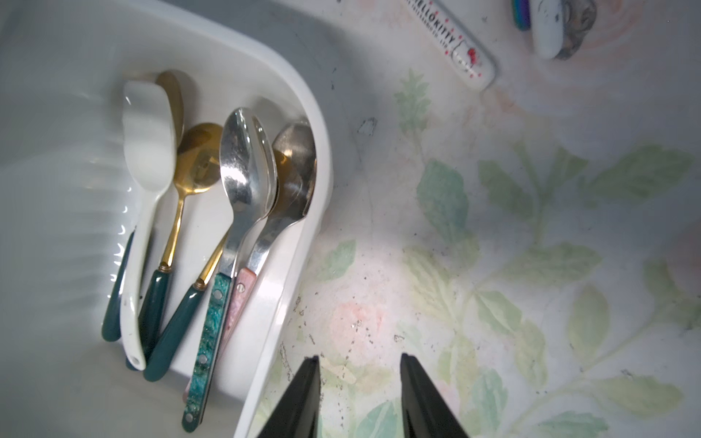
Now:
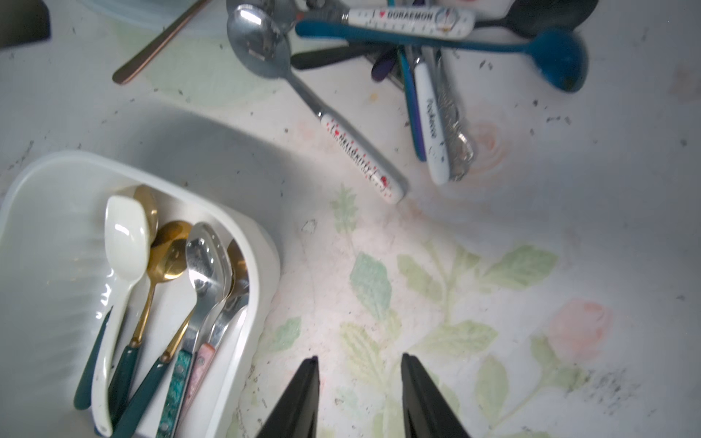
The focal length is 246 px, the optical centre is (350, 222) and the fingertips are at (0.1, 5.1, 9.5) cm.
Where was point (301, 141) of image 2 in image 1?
[358, 14]
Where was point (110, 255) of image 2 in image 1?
[130, 162]
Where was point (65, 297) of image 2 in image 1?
[79, 212]
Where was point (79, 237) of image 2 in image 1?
[93, 136]
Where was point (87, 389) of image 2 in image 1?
[116, 318]
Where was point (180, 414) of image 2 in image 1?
[219, 347]
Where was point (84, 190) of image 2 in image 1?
[98, 72]
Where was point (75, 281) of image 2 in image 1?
[91, 192]
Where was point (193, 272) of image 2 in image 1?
[229, 172]
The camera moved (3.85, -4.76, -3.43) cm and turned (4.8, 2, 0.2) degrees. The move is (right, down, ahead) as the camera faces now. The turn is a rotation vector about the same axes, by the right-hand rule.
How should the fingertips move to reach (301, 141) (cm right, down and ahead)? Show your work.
Match in image 1: (358, 14)
Lens distortion: small
Without the rotation = (358, 14) rotated by (-4.8, -2, -0.2) degrees = (349, 47)
Parallax in y = 47 - 141 = -94 px
Pixels from centre = 47 - 222 = -175 px
Depth = (focal length × move down - pixels from centre × move ahead) / parallax = (246 × (-4.76) - (-175) × (-3.43)) / (-94) = (-1170.96 - 600.25) / (-94) = -1771.21 / (-94) = 18.8 cm
Right of the camera ≈ -3.7 cm
Down from the camera ≈ -5.8 cm
From the fingertips = (right, down, depth) - fingertips = (-3.7, -5.8, 18.8) - (0.1, 5.1, 9.5) = (-3.8, -10.9, 9.3) cm
Between the fingers? no
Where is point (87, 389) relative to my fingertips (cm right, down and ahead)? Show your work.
Match in image 1: (116, 318)
Lens distortion: small, but non-square pixels can throw off triangulation
Depth ≈ 20.6 cm
Right of the camera ≈ -22.1 cm
Down from the camera ≈ 13.1 cm
From the fingertips = (right, down, depth) - fingertips = (-22.1, 13.1, 20.6) - (0.1, 5.1, 9.5) = (-22.2, 8.0, 11.1) cm
Between the fingers? no
